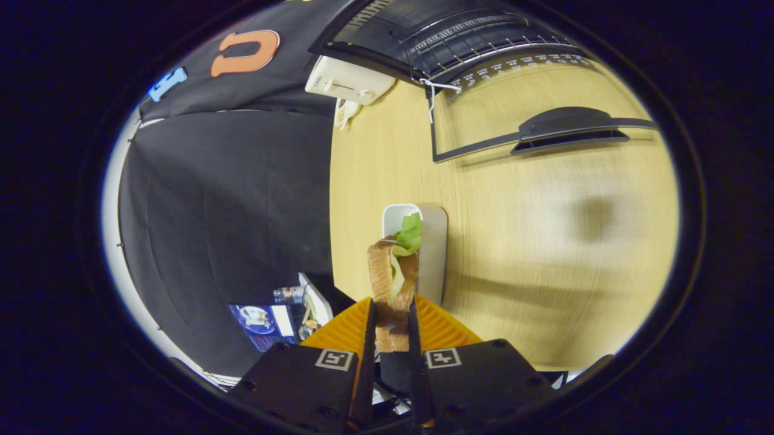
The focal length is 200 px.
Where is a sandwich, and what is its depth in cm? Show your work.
Pixel: (393, 286)
Edge pixels: (371, 281), (417, 283)
Size in pixels = √((417 - 371)² + (283 - 281)²) = 46 px
Actual size ≈ 3.1 cm
Depth = focal length · actual size / size in pixels = 200 · 3.1 / 46 = 13.5 cm
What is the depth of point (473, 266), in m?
0.186
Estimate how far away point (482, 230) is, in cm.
18.1
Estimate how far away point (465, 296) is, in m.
0.189
